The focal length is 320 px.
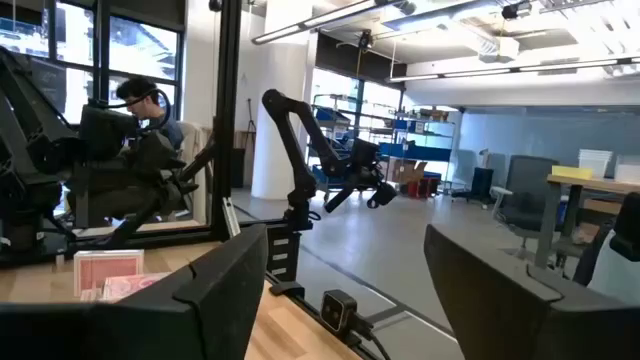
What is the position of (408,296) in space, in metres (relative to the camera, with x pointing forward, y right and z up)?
(2.376, 0.636, -0.834)

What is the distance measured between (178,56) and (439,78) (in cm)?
394.4

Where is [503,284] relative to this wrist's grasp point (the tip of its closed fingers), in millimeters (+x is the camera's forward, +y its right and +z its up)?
(-41, 29, -3)

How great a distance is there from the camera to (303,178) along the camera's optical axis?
91.0 centimetres

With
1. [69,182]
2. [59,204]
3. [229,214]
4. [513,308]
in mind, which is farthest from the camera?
[229,214]

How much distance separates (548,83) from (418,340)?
4454mm

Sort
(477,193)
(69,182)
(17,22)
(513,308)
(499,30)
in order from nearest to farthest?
1. (513,308)
2. (69,182)
3. (17,22)
4. (499,30)
5. (477,193)

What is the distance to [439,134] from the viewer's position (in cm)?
522.8

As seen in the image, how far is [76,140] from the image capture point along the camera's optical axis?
522mm

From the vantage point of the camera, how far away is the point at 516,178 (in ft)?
9.511

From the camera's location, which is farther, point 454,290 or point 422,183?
point 422,183

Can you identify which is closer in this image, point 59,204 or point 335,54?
point 59,204

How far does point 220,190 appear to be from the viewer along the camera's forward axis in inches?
30.27

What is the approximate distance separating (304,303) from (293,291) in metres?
0.041

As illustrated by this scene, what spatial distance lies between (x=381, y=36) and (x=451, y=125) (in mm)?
1795

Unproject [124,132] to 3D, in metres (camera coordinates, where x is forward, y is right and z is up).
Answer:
(0.538, -0.330, 0.085)

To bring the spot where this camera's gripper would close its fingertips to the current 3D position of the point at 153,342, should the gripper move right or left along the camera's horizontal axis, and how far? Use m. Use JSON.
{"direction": "left", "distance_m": 0.034}

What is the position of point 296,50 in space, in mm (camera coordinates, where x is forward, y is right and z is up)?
(4390, -347, 1802)

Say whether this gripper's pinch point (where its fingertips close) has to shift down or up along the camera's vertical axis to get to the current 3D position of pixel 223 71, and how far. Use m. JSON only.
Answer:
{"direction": "up", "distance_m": 0.267}

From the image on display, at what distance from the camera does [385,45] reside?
5.248 metres

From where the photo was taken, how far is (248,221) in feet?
2.951

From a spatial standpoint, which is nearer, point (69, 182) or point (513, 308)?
point (513, 308)

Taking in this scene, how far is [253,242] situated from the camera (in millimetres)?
89

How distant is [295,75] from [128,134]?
162.64 inches

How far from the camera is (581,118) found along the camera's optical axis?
4333 mm

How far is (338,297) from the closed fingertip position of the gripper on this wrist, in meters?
0.377
